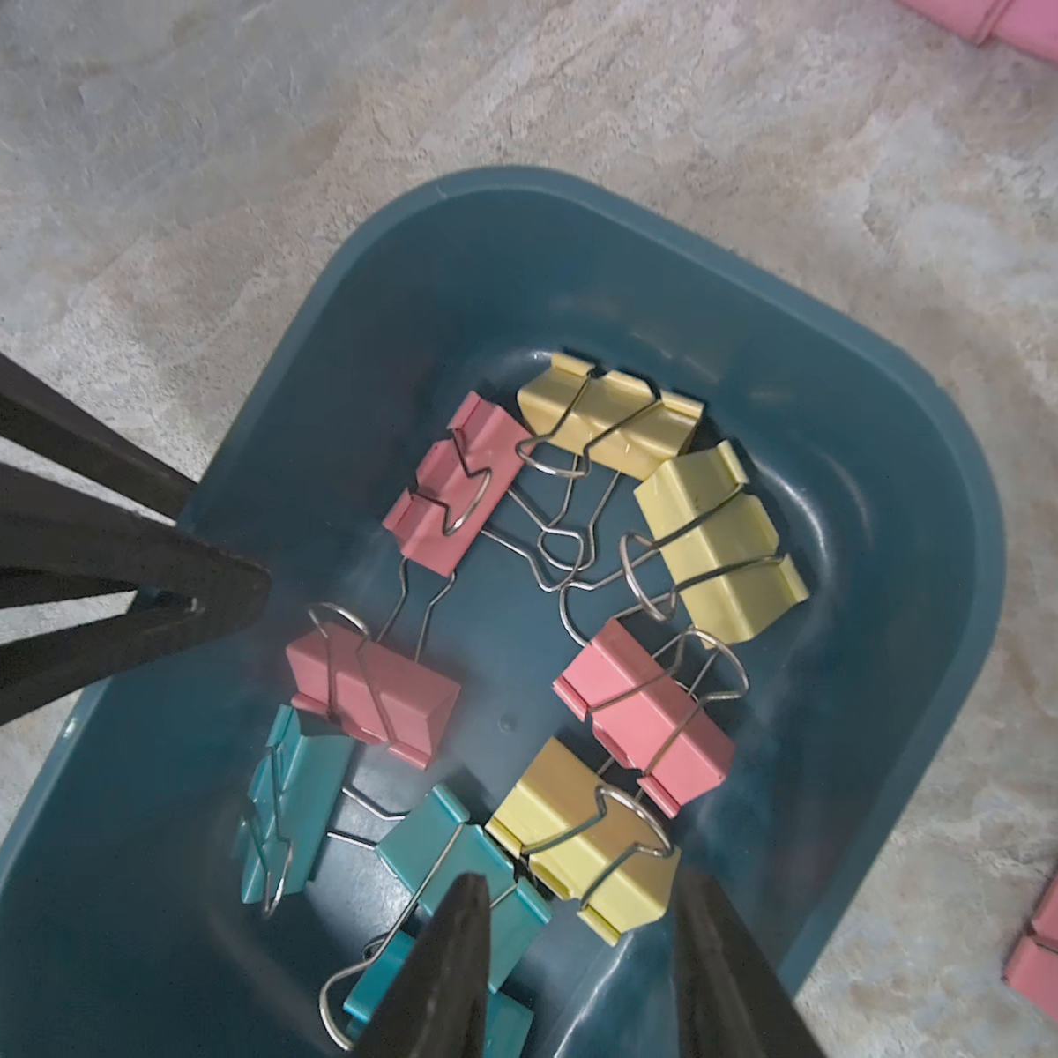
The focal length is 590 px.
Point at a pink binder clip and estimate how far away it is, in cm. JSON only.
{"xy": [362, 685], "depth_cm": 17.7}
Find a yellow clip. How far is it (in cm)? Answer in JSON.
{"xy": [603, 413], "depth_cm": 17.4}
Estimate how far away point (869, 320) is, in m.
0.19
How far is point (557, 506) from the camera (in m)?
0.19
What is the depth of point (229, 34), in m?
0.23
